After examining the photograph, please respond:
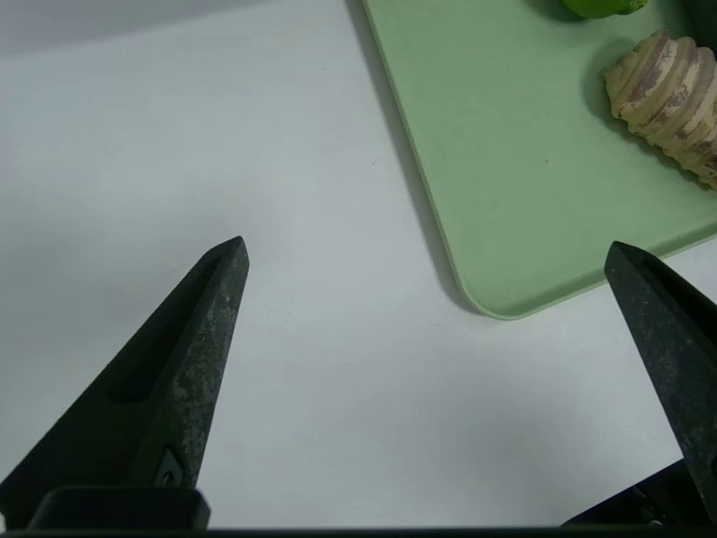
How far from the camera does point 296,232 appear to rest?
280 millimetres

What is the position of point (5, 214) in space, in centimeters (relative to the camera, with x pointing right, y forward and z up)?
(-18.0, 25.6, 2.8)

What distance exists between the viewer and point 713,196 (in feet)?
1.073

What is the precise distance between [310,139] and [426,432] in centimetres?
18.8

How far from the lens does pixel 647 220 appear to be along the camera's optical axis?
1.040 feet

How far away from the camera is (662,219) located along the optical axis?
319 millimetres

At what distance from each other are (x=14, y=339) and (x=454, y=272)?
0.238 metres

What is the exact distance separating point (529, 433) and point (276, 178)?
0.222 meters

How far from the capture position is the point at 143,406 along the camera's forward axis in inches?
3.01

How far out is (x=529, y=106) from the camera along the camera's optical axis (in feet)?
0.998

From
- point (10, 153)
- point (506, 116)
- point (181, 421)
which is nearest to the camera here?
point (181, 421)

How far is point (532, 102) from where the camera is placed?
305mm

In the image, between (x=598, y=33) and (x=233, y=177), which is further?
(x=598, y=33)

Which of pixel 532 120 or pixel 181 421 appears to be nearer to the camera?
pixel 181 421

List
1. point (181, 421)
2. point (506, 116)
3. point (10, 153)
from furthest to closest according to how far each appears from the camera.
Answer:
point (506, 116) > point (10, 153) > point (181, 421)

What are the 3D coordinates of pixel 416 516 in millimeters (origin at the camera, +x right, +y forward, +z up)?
(35, 287, -150)

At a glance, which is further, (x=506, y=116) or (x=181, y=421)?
(x=506, y=116)

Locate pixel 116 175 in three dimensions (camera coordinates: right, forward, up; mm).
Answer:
(-129, 265, 50)

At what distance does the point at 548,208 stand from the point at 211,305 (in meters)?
0.259

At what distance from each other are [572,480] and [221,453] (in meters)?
0.222

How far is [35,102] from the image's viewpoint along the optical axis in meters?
0.260

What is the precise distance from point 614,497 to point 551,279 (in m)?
0.158

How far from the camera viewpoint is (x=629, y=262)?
11.0cm
